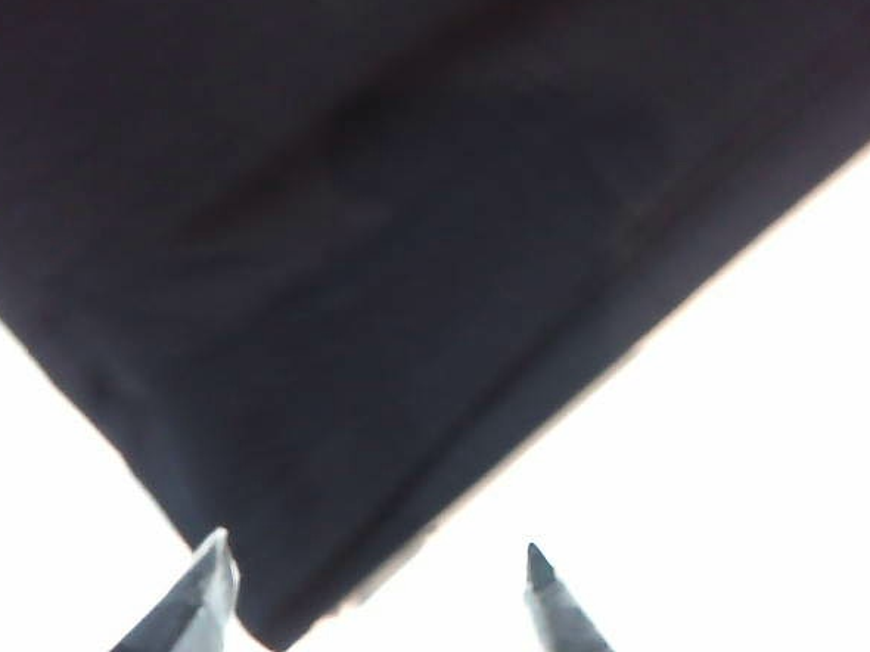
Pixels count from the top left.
measured fingertip distance to the dark fabric at (317, 210): 11cm
